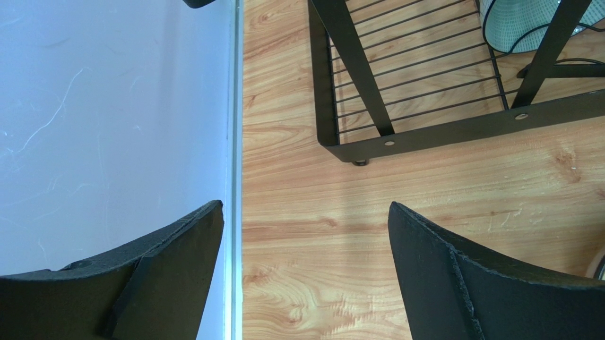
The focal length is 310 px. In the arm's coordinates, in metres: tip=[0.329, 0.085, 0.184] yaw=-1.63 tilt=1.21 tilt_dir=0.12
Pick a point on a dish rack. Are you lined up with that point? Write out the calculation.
Dish rack: at (419, 90)
Going straight down, the gripper lands at: (382, 239)
Gap right in the image ≈ 0.049 m
Gap up in the image ≈ 0.150 m
Image right, in the arm's axes = (cos(yaw), sin(yaw)) = (cos(-1.63), sin(-1.63)) = (-0.059, -0.998)
Image up, in the arm's axes = (-sin(yaw), cos(yaw)) = (0.998, -0.059)
Move = gap right * image right + gap up * image up = 0.049 * (-0.059, -0.998) + 0.150 * (0.998, -0.059) = (0.147, -0.058) m
Goal = tip + move = (0.329, 0.085) + (0.147, -0.058) = (0.476, 0.027) m
Length of the move = sqrt(0.147^2 + (-0.058)^2) = 0.158 m
Lined up (within 0.02 m)? 0.158 >= 0.02, so no
